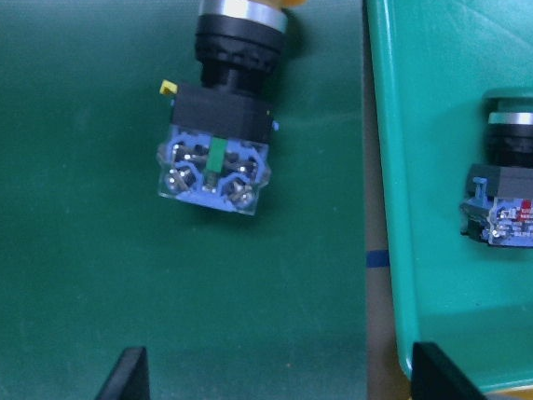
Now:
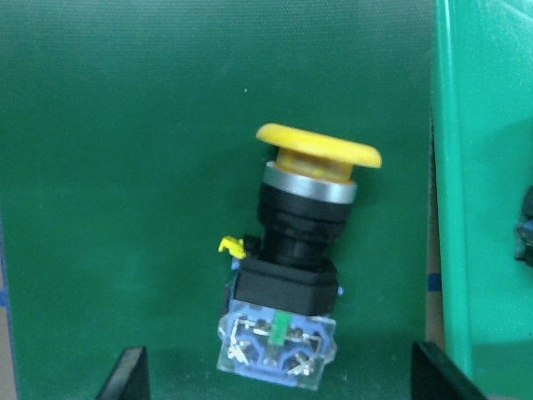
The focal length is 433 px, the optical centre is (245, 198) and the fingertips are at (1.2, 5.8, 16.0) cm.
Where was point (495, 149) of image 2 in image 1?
[437, 131]
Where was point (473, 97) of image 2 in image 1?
[416, 82]
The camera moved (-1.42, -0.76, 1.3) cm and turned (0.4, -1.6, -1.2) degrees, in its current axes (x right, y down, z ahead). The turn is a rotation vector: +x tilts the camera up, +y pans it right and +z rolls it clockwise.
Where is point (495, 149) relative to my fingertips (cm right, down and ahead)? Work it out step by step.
Match in image 1: (437, 131)
Lens distortion: small
With the camera's turn undone = (437, 131) rotated by (-0.4, 1.6, 1.2) degrees = (453, 137)
Parallax in x = 453 - 495 = -42 px
Pixels from centre = 453 - 245 = 208 px
Depth = (focal length * move right - pixels from centre * move ahead) / parallax = (433 * (-1.42) - 208 * 1.3) / (-42) = (-614.86 - 270.4) / (-42) = -885.26 / (-42) = 21.1 cm
Right of the camera = (x - centre x) * depth / focal length = (495 - 245) * 21.1 / 433 = 12.2 cm
Down from the camera = (y - centre y) * depth / focal length = (149 - 198) * 21.1 / 433 = -2.4 cm
From the fingertips = (right, down, depth) - fingertips = (12.2, -2.4, 21.1) - (1.2, 5.8, 16.0) = (11.0, -8.2, 5.1) cm
Between the fingers? no
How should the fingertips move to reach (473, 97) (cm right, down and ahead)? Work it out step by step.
Match in image 1: (416, 82)
Lens distortion: small
With the camera's turn undone = (416, 82) rotated by (-0.4, 1.6, 1.2) degrees = (432, 88)
Parallax in x = 432 - 473 = -41 px
Pixels from centre = 432 - 245 = 187 px
Depth = (focal length * move right - pixels from centre * move ahead) / parallax = (433 * (-1.42) - 187 * 1.3) / (-41) = (-614.86 - 243.1) / (-41) = -857.96 / (-41) = 20.9 cm
Right of the camera = (x - centre x) * depth / focal length = (473 - 245) * 20.9 / 433 = 11.0 cm
Down from the camera = (y - centre y) * depth / focal length = (97 - 198) * 20.9 / 433 = -4.9 cm
From the fingertips = (right, down, depth) - fingertips = (11.0, -4.9, 20.9) - (1.2, 5.8, 16.0) = (9.8, -10.7, 4.9) cm
Between the fingers? no
